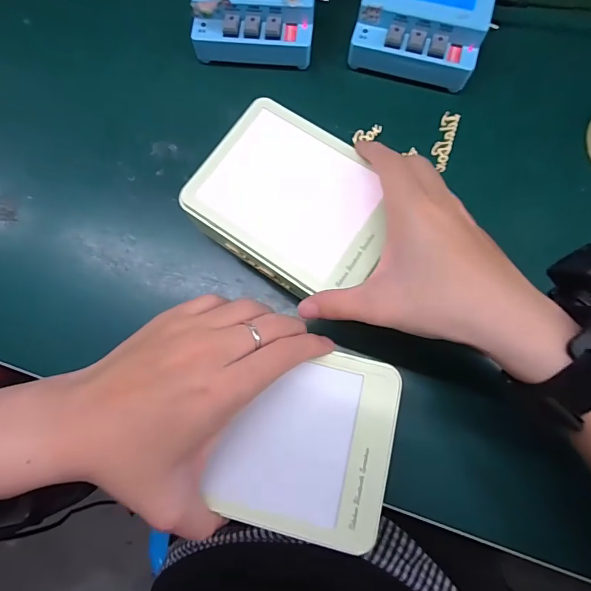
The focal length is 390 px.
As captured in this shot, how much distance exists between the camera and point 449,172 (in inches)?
12.65

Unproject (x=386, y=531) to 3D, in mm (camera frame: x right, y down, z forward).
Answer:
(79, 205, 362)

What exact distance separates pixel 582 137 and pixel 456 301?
0.790 feet

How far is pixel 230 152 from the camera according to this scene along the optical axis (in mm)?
269

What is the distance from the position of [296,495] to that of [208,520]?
0.161 ft

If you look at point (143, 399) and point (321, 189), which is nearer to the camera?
point (143, 399)

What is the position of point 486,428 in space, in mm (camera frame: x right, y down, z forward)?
(126, 87, 271)

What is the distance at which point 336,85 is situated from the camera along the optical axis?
346mm

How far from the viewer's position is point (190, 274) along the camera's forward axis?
30.6 centimetres

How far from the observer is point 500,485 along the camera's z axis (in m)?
0.27

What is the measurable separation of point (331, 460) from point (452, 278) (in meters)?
0.12

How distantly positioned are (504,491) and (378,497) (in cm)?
10.1

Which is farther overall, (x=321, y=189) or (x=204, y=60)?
(x=204, y=60)

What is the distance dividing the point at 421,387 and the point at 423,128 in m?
0.21

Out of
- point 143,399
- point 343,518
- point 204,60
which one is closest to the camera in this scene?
point 143,399

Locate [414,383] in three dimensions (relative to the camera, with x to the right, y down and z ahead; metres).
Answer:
(0.087, 0.064, 0.296)

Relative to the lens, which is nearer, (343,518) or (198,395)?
(198,395)

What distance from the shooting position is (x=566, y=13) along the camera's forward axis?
0.32 m

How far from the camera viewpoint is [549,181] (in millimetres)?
326

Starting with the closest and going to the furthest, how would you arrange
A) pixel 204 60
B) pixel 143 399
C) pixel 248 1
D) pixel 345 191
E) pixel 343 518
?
pixel 143 399 → pixel 343 518 → pixel 345 191 → pixel 248 1 → pixel 204 60

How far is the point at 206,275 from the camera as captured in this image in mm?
306

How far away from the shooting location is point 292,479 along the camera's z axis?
0.754 ft

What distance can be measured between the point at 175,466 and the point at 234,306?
0.294 feet
